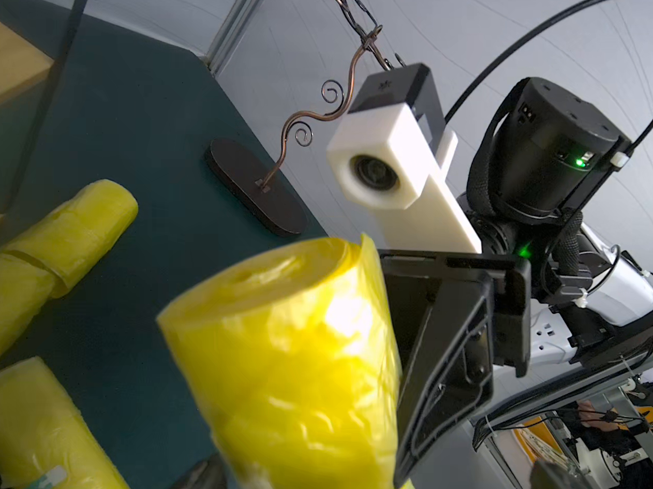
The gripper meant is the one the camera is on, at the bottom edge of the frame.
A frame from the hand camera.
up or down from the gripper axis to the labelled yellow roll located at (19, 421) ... down
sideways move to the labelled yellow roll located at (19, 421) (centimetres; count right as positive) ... -24.7
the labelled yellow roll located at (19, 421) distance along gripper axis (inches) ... 4.4
